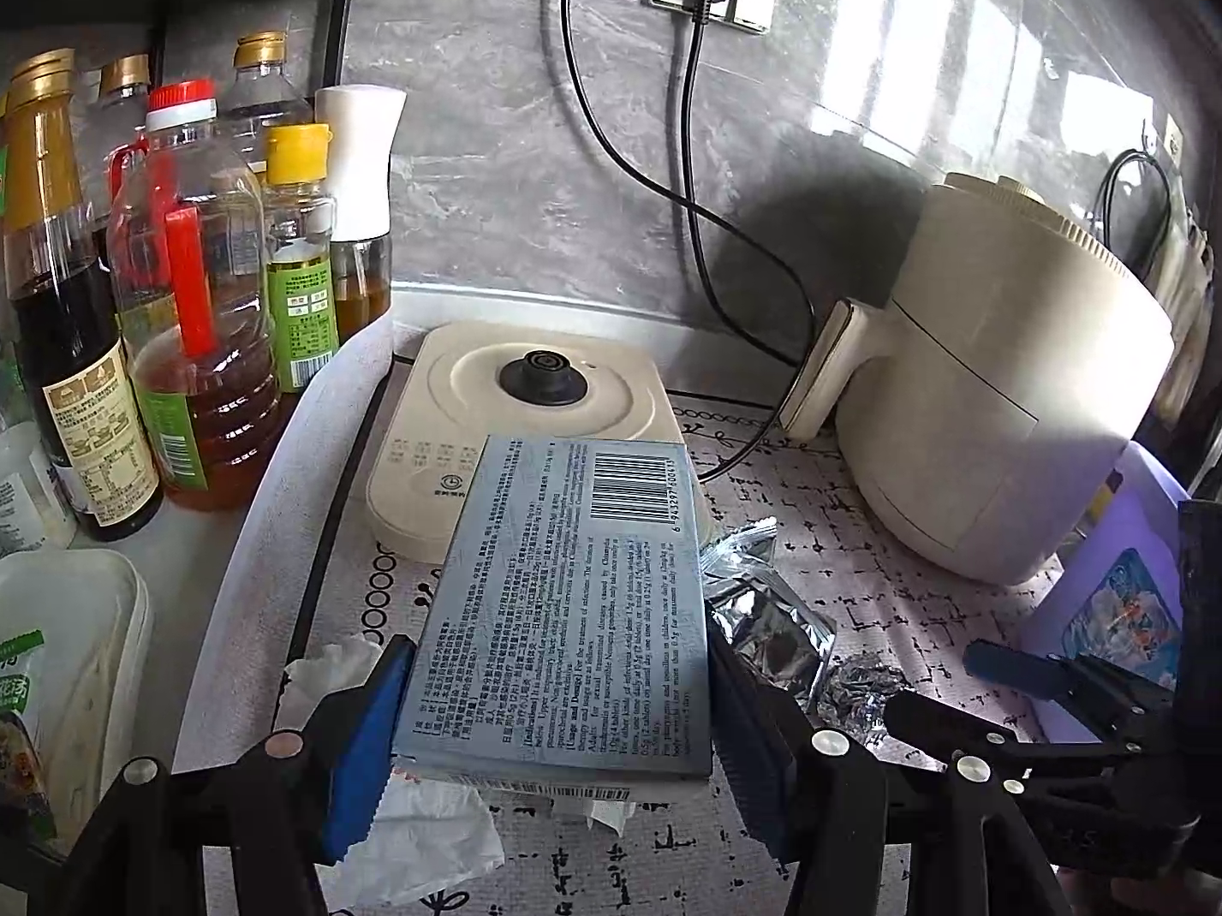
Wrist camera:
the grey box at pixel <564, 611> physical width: 6.2 cm
